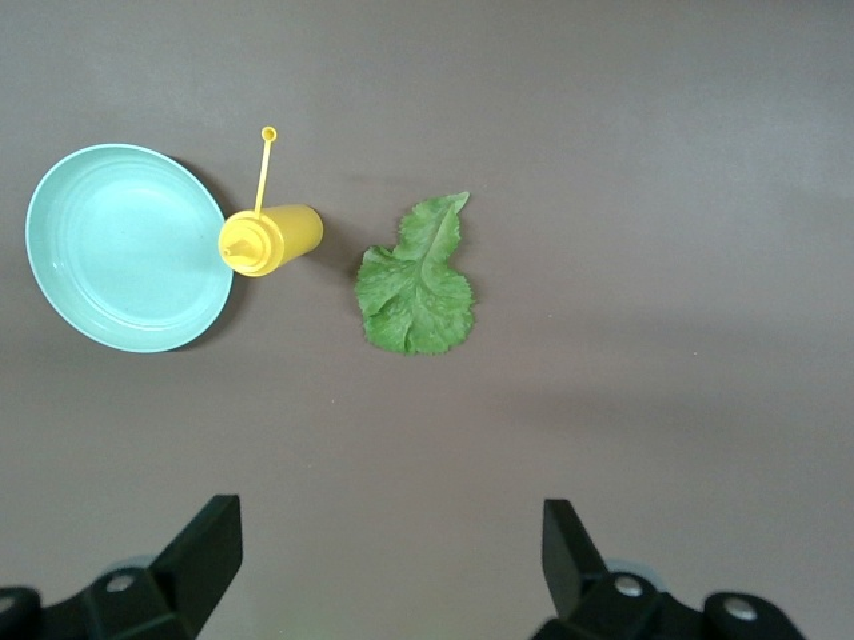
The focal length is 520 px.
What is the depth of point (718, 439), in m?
0.554
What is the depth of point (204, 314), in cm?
51.1
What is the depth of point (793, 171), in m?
0.484
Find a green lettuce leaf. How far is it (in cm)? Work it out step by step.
Position in the image: (416, 280)
Opposite edges: (410, 209), (417, 353)
Apparent size = √((417 − 410)² + (353 − 209)²) = 144 px
Physical size ≈ 14.4 cm
Distance from the camera = focal length × physical size ÷ apparent size = 520 × 14.4 ÷ 144 = 52.0 cm
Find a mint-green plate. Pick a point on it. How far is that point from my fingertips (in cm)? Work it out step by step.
Where the fingertips would meet: at (396, 509), depth ≈ 16.4 cm
Mint-green plate: at (122, 246), depth ≈ 50.7 cm
Forward = object depth − fingertip depth = 50.7 − 16.4 = 34.3 cm
Right of the fingertips ≈ -29.4 cm
Down from the fingertips ≈ -13.5 cm
Total distance = √(forward² + right² + down²) = √(34.3² + (-29.4)² + (-13.5)²) = 47.1 cm
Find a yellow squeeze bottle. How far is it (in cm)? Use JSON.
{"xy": [274, 239], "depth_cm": 37.0}
